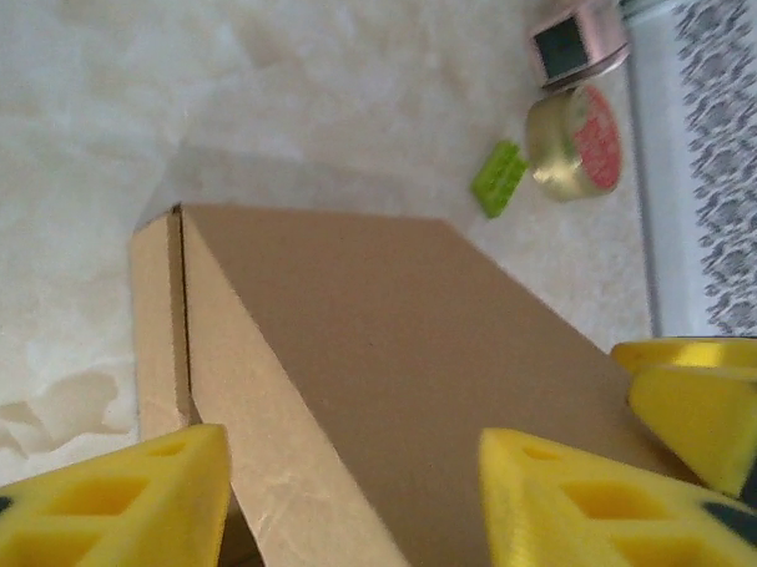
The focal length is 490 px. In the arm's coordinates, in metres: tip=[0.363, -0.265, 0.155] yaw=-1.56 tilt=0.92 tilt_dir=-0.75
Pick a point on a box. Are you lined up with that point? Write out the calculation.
Box: at (353, 345)
Where the gripper would land if it went straight down: (120, 396)
Offset right in the picture ≈ 0.031 m
Offset up in the picture ≈ 0.021 m
Picture right, in the arm's axes = (cos(yaw), sin(yaw)) = (cos(-1.56), sin(-1.56)) = (0.011, -1.000)
Picture up, in the arm's axes = (-sin(yaw), cos(yaw)) = (1.000, 0.011)
Move = offset right × picture right + offset up × picture up = 0.031 × (0.011, -1.000) + 0.021 × (1.000, 0.011) = (0.021, -0.031) m
New position = tip + move = (0.363, -0.265) + (0.021, -0.031) = (0.384, -0.296) m
Distance to move = √(0.021² + (-0.031)²) = 0.037 m
Lined up (within 0.02 m)? 0.037 ≥ 0.02, so no
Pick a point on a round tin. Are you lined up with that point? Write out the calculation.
Round tin: at (573, 131)
Where the gripper would land if it went straight down: (120, 396)
Offset right in the picture ≈ 0.315 m
Offset up in the picture ≈ 0.195 m
Picture right, in the arm's axes = (cos(yaw), sin(yaw)) = (cos(-1.56), sin(-1.56)) = (0.011, -1.000)
Picture up, in the arm's axes = (-sin(yaw), cos(yaw)) = (1.000, 0.011)
Move = offset right × picture right + offset up × picture up = 0.315 × (0.011, -1.000) + 0.195 × (1.000, 0.011) = (0.198, -0.313) m
New position = tip + move = (0.363, -0.265) + (0.198, -0.313) = (0.561, -0.578) m
Distance to move = √(0.198² + (-0.313)²) = 0.370 m
Lined up (within 0.02 m)? 0.370 ≥ 0.02, so no
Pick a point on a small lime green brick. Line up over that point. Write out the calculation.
Small lime green brick: at (495, 183)
Where the gripper would land if it went straight down: (120, 396)
Offset right in the picture ≈ 0.245 m
Offset up in the picture ≈ 0.141 m
Picture right, in the arm's axes = (cos(yaw), sin(yaw)) = (cos(-1.56), sin(-1.56)) = (0.011, -1.000)
Picture up, in the arm's axes = (-sin(yaw), cos(yaw)) = (1.000, 0.011)
Move = offset right × picture right + offset up × picture up = 0.245 × (0.011, -1.000) + 0.141 × (1.000, 0.011) = (0.144, -0.243) m
New position = tip + move = (0.363, -0.265) + (0.144, -0.243) = (0.507, -0.508) m
Distance to move = √(0.144² + (-0.243)²) = 0.282 m
Lined up to begin with (within 0.02 m)? 0.282 ≥ 0.02, so no
